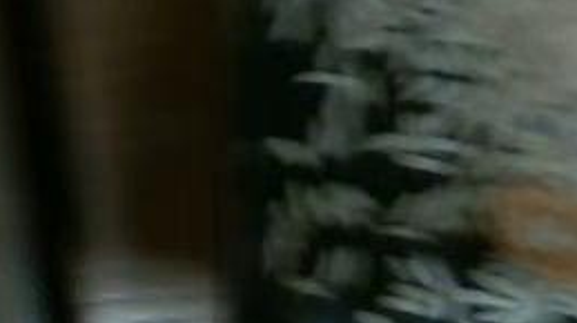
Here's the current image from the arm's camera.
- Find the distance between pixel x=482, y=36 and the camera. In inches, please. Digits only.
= 4.8
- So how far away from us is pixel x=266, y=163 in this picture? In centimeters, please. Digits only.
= 12.0
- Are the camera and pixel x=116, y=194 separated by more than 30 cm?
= Nope.
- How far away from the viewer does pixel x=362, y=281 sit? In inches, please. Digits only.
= 4.9
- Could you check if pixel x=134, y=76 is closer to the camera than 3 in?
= Nope.
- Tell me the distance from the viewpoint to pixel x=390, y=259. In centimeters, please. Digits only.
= 12.4
